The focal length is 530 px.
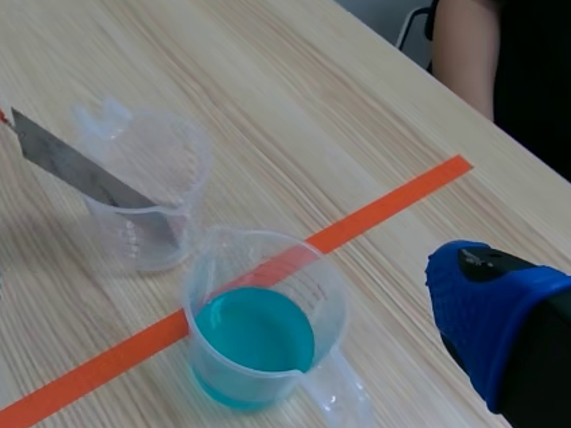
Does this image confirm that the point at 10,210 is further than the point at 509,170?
No

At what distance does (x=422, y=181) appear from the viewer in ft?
1.58

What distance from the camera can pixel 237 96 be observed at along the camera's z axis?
528mm

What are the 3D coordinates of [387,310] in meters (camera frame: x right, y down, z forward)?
(0.077, 0.073, 0.399)

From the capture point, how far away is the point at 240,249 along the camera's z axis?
32.3 cm

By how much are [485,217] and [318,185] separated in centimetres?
14.8

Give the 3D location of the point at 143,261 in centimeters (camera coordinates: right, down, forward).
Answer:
(-10.5, 3.5, 38.4)

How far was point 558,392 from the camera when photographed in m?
0.08

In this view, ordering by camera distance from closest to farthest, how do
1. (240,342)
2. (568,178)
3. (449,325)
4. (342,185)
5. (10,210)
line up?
(449,325)
(240,342)
(10,210)
(342,185)
(568,178)

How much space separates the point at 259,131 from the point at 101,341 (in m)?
0.24

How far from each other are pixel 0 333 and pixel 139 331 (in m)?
0.10

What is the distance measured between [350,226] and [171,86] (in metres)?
0.23

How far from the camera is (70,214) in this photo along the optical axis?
1.375 feet

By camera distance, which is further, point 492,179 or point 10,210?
point 492,179

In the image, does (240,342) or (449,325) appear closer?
(449,325)

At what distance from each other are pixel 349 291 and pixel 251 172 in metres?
0.14

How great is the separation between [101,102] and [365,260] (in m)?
0.29

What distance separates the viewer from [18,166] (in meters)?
0.44

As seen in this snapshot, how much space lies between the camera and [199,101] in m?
0.52

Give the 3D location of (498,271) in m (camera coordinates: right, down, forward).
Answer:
(0.037, 0.010, 0.093)

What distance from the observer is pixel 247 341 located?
1.123ft

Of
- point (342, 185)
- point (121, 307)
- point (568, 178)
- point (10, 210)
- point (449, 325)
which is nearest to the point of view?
point (449, 325)

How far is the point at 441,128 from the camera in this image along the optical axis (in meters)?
0.53
